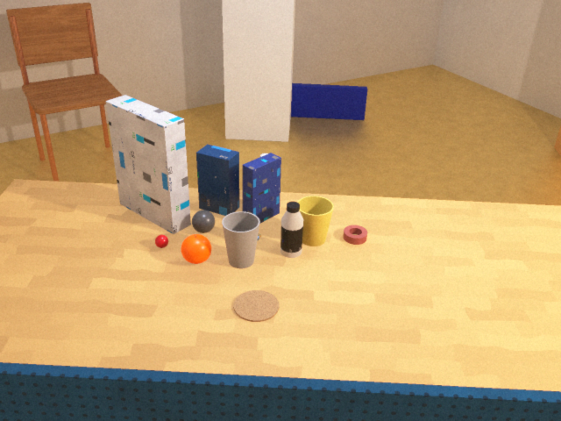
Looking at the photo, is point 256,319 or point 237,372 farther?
point 256,319

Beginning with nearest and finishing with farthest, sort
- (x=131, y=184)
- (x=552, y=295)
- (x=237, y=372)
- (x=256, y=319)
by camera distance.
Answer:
(x=237, y=372)
(x=256, y=319)
(x=552, y=295)
(x=131, y=184)

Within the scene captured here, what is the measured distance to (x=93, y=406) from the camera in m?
0.857

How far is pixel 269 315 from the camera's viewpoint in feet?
3.899

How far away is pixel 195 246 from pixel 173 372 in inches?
19.07

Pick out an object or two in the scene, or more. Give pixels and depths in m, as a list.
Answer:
- ball (203, 221): 1.403 m
- box (262, 186): 1.428 m
- cup (316, 223): 1.355 m

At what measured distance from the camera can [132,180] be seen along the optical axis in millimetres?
1451

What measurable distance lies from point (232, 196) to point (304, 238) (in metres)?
0.226

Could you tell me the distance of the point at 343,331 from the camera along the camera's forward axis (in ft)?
3.808

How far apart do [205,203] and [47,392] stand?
0.740 meters

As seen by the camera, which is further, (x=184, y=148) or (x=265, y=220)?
(x=265, y=220)

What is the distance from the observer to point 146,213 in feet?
4.828

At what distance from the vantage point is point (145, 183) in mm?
1418

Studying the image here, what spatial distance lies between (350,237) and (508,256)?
383mm

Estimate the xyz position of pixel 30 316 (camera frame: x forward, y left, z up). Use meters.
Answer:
(1.175, 0.502, -0.212)

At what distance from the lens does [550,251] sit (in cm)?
141.2

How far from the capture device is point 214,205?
1.505 m

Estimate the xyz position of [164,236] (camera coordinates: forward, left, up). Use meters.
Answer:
(1.371, 0.273, -0.061)
